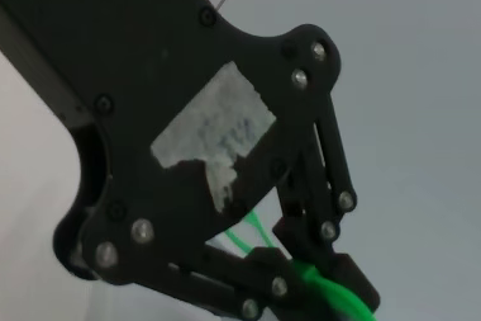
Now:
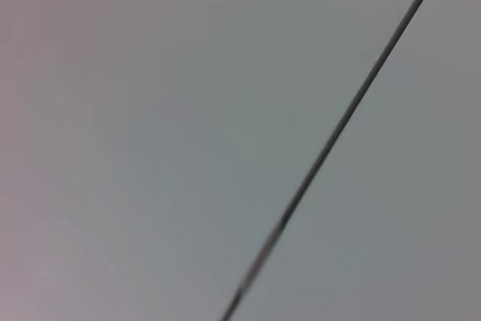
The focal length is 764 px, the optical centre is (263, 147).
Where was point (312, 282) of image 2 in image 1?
out of view
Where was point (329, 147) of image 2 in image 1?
out of view
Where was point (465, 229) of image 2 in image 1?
out of view
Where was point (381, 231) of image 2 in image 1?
out of view
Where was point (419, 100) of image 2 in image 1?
out of view
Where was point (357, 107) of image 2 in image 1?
out of view
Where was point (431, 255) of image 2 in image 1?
out of view
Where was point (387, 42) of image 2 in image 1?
out of view
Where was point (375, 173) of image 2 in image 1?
out of view
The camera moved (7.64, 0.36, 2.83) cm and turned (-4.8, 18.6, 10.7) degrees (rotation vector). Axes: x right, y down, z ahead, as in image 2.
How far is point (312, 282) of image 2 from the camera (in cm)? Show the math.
In image 1: out of view, so can't triangulate
Estimated depth ≈ 40.6 cm
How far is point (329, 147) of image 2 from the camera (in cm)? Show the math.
In image 1: out of view, so can't triangulate
Estimated depth ≈ 40.2 cm
